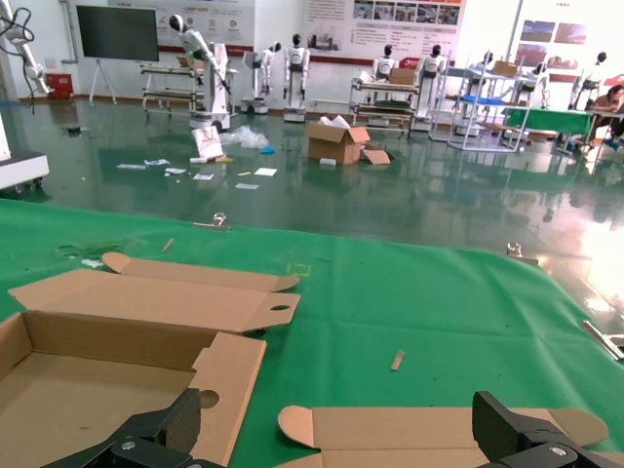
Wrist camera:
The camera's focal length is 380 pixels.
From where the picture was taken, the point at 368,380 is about forty-two centimetres away.
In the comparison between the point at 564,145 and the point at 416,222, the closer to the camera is the point at 416,222.
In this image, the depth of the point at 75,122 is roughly four hundred eighty-nine centimetres.
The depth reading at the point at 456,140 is five hundred nine centimetres.
